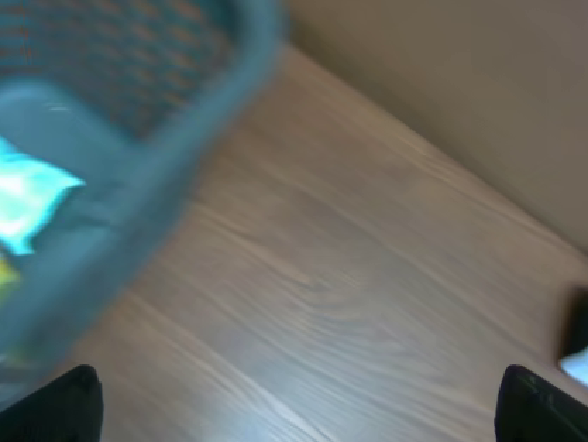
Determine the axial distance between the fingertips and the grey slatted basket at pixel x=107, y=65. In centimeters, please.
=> about 34.1 cm
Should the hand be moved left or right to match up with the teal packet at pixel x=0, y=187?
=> left
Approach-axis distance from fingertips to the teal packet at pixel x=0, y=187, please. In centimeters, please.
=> about 31.2 cm
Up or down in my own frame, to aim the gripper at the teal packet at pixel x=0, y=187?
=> down
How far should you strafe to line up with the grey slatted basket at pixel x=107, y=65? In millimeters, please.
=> 159 mm to the left
